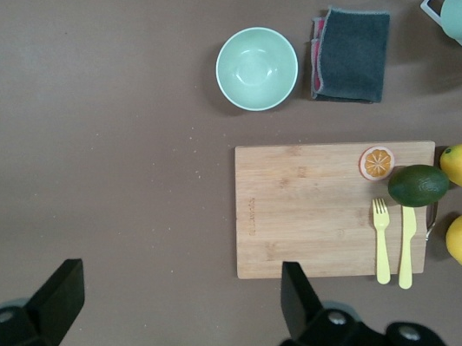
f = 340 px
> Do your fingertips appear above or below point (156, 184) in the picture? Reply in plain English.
The fingertips appear below point (156, 184) in the picture.
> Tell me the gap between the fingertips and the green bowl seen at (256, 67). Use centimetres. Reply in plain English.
42.1 cm away.
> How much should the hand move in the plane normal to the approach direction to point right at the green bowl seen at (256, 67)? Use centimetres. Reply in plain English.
The sideways and vertical offset from the gripper's axis to the green bowl seen at (256, 67) is 9.1 cm to the right and 14.3 cm up.
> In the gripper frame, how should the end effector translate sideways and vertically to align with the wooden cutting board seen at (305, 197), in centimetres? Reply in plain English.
You'd move 17.9 cm to the right and 7.2 cm down.
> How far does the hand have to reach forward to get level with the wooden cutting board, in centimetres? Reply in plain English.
About 39.6 cm.
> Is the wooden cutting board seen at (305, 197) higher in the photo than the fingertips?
Yes.
